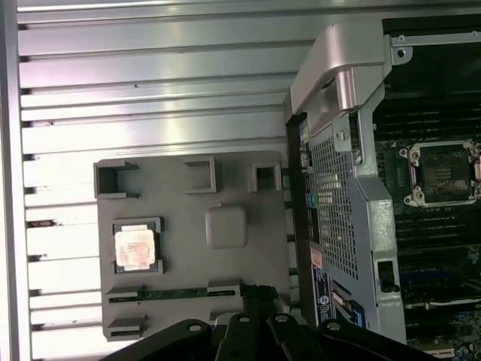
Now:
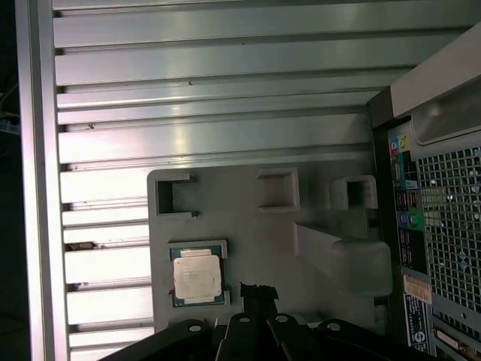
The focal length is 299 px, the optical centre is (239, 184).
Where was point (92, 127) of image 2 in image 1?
[52, 123]
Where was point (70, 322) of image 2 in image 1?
[31, 287]
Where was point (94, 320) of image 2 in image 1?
[51, 285]
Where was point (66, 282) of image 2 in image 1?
[28, 254]
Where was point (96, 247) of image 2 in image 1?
[55, 224]
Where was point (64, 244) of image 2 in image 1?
[26, 222]
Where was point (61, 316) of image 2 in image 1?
[23, 282]
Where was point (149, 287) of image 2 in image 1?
[98, 258]
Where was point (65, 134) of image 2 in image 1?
[28, 129]
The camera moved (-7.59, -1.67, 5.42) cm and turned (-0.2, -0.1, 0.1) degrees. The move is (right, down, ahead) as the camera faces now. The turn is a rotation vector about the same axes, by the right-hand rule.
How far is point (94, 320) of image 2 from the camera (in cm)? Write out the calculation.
Same point in image 1: (51, 285)
Lens distortion: small
With the camera's turn undone = (51, 285) rotated by (0.2, 0.1, -0.1) degrees = (52, 284)
Shift in x = 52 - 94 = -42 px
Pixels from centre = 52 - 239 = -187 px
Depth = (focal length * move right - pixels from centre * move ahead) / shift = (299 * (-7.59) - (-187) * 5.42) / (-42) = (-2269.41 - (-1013.54)) / (-42) = -1255.87 / (-42) = 29.9 cm
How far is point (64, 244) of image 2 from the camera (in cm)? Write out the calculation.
Same point in image 1: (26, 222)
Lens distortion: small
With the camera's turn undone = (26, 222) rotated by (0.2, 0.1, -0.1) degrees = (27, 221)
Shift in x = 27 - 64 = -37 px
Pixels from centre = 27 - 239 = -212 px
Depth = (focal length * move right - pixels from centre * move ahead) / shift = (299 * (-7.59) - (-212) * 5.42) / (-37) = (-2269.41 - (-1149.04)) / (-37) = -1120.37 / (-37) = 30.3 cm
